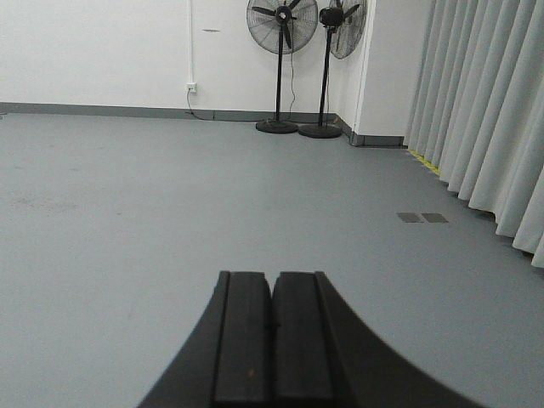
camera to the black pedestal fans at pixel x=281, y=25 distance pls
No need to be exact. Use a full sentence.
The estimated depth of the black pedestal fans at pixel x=281, y=25 from the camera is 3.5 m.

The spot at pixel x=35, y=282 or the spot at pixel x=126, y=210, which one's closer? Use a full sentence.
Comparing the spot at pixel x=126, y=210 with the spot at pixel x=35, y=282, the nearer to the camera is the spot at pixel x=35, y=282.

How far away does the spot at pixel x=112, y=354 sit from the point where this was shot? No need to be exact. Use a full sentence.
The camera sees the spot at pixel x=112, y=354 at a depth of 1.3 m.

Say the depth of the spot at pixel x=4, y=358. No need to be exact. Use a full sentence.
Relative to the camera, the spot at pixel x=4, y=358 sits at a depth of 1.3 m.

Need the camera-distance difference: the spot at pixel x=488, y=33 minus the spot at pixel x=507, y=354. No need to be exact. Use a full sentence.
The depth of the spot at pixel x=488, y=33 exceeds that of the spot at pixel x=507, y=354 by 0.9 m.

